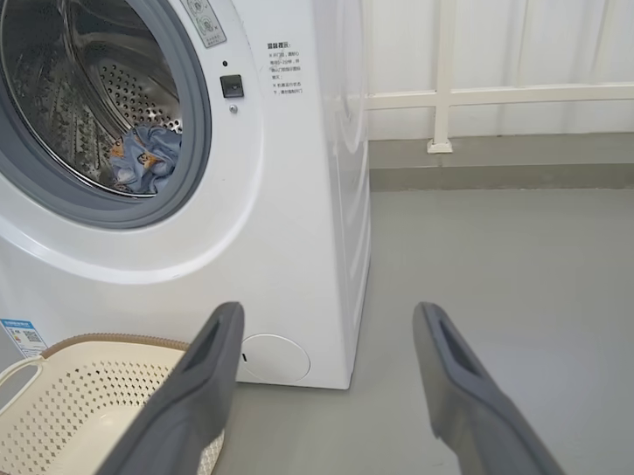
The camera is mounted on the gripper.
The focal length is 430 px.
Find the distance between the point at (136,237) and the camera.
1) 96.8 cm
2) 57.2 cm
2
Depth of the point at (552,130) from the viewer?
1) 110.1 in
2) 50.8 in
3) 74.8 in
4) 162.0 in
2
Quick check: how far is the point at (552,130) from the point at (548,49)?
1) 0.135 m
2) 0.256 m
2
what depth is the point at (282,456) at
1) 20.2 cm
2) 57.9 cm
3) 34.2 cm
2
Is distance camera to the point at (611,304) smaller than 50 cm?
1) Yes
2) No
2
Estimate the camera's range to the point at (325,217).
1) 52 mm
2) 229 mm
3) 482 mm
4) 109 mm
3
